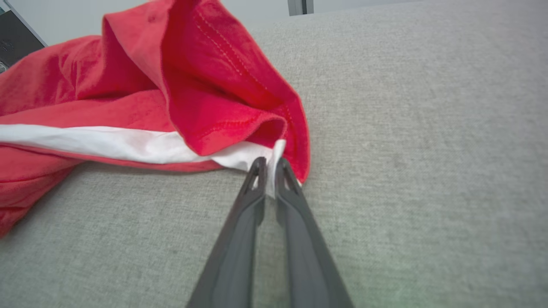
From this vantage point, how far off is the point at [81, 88]? The depth is 6 in.
From this vantage point, how far off is the point at [437, 36]? The depth is 7 in.
From this vantage point, how far off is the point at [434, 55]? The depth is 6 in.
